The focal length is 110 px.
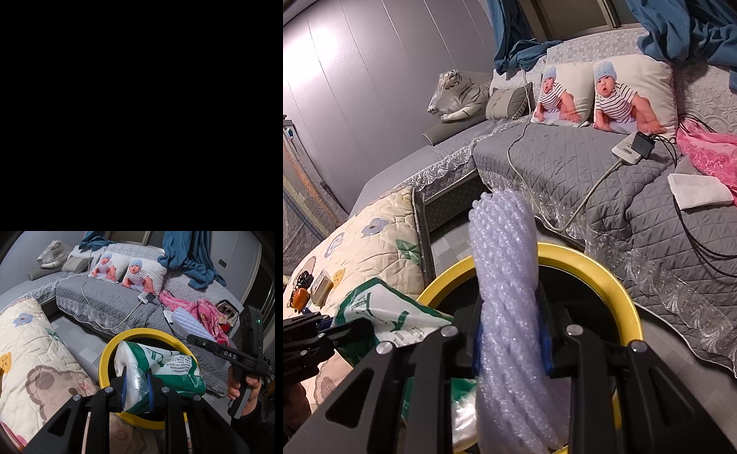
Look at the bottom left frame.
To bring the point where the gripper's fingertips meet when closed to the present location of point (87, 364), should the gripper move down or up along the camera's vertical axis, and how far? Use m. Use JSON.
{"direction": "down", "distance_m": 0.136}

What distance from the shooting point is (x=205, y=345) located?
0.506 ft

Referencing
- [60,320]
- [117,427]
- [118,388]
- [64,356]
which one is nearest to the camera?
[118,388]

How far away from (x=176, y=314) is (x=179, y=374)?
5.08 inches

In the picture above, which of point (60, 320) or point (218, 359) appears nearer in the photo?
point (218, 359)

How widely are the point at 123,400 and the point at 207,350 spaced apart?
0.16 meters

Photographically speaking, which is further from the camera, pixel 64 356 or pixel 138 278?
pixel 138 278

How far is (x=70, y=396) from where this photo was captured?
12.4 cm

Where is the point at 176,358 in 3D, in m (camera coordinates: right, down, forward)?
(0.052, 0.021, 0.133)

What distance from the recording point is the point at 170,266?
0.79 meters

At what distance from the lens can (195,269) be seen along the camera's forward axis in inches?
30.45

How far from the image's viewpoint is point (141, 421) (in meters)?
0.15

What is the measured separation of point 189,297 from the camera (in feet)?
3.04

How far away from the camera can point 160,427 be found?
0.14 m

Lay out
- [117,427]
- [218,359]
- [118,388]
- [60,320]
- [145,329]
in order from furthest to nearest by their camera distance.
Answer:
[60,320], [145,329], [218,359], [117,427], [118,388]

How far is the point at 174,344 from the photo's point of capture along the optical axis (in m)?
0.32

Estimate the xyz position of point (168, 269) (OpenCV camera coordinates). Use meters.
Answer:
(0.308, -0.729, 0.843)

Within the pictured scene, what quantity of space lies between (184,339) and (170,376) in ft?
1.70

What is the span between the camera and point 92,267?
1070 millimetres

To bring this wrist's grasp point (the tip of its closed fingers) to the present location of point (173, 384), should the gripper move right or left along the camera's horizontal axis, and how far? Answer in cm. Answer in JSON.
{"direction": "right", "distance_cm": 4.2}

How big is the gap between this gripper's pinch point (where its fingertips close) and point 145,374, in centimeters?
2.9

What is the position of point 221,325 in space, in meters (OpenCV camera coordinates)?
(0.833, -0.163, 0.794)

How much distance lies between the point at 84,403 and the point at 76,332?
1.04 metres

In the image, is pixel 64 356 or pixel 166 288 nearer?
pixel 64 356

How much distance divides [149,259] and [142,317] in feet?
2.75

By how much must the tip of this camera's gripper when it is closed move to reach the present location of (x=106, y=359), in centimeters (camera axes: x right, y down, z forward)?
(-6.6, 0.2, 8.3)

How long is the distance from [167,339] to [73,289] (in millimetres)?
828
